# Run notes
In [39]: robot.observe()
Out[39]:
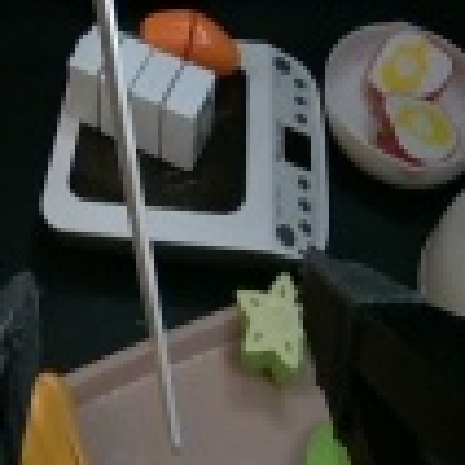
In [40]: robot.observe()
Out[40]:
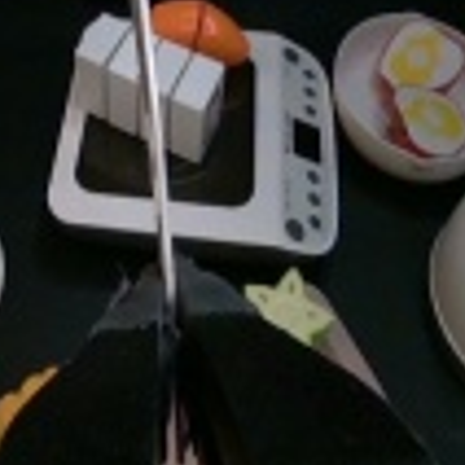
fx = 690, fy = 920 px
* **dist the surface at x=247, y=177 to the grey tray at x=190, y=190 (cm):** 4
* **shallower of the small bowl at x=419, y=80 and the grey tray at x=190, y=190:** grey tray
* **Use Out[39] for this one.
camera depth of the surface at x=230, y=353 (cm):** 45
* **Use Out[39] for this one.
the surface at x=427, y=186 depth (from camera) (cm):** 54
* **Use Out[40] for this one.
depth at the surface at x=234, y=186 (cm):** 48
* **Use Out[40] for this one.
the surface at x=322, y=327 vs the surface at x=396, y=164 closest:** surface at x=322, y=327
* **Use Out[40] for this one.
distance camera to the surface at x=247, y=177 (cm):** 49
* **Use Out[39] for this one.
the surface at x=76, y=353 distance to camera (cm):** 43
